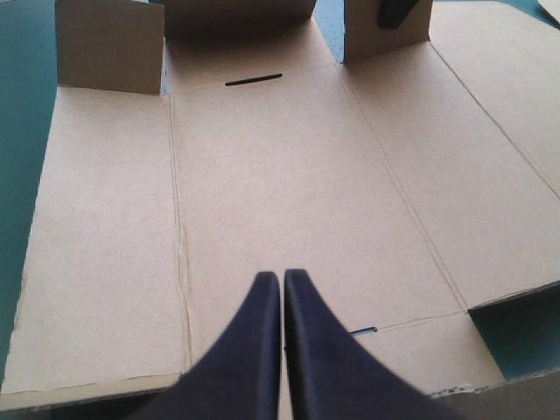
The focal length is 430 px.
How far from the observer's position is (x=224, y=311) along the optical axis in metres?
0.286

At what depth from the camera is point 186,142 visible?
403 millimetres

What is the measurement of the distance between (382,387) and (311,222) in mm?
268

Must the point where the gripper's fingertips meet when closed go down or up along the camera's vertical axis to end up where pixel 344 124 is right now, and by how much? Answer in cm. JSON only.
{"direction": "up", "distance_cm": 9.2}

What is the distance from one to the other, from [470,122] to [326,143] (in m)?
0.137

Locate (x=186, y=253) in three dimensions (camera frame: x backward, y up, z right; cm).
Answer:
(-31.7, -4.8, -6.6)

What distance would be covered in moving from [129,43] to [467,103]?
1.082ft

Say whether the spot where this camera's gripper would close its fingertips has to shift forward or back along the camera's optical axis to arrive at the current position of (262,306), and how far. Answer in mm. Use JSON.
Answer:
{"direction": "back", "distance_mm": 25}

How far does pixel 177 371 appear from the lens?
10.03 inches

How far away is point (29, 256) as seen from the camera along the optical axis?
0.294 metres

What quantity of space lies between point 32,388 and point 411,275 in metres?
0.240

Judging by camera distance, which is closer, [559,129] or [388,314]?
[388,314]

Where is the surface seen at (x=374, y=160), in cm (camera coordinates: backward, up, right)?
(-37.7, 2.4, 8.5)

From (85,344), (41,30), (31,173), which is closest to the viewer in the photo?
(85,344)

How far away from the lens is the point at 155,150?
0.391 m

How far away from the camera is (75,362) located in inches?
9.93

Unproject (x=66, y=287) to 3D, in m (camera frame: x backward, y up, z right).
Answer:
(-0.283, -0.064, -0.136)

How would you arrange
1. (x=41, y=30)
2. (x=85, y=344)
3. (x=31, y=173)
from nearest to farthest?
(x=85, y=344) < (x=31, y=173) < (x=41, y=30)

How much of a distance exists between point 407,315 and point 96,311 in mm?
197

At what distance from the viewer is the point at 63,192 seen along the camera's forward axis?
1.110ft

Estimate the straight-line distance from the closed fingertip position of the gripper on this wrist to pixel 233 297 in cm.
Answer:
18.0

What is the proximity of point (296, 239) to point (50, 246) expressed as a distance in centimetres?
17.2

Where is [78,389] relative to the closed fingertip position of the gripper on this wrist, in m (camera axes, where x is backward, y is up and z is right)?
(-0.123, -0.081, -0.112)

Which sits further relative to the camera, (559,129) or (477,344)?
(559,129)

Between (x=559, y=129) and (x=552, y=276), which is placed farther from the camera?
(x=559, y=129)

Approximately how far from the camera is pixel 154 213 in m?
0.339

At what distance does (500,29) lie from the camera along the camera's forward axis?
51.6 cm
